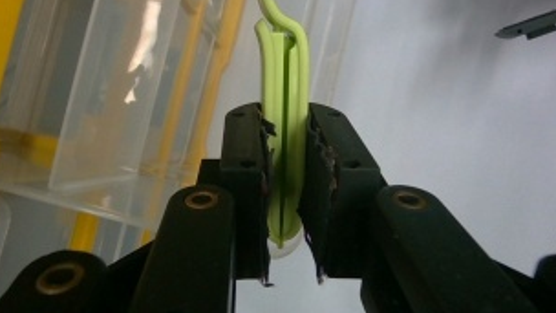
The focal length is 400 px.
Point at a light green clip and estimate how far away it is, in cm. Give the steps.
Location: (280, 35)
Endpoints: (265, 111), (307, 108)
Size in the image = sqrt((307 - 265)^2 + (111 - 108)^2) = 42 px
Actual size: about 1.1 cm
Distance = focal length * actual size / size in the image = 400 * 1.1 / 42 = 10.5 cm
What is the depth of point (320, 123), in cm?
9.5
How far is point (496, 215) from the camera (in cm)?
37.6
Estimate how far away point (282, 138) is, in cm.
10.0
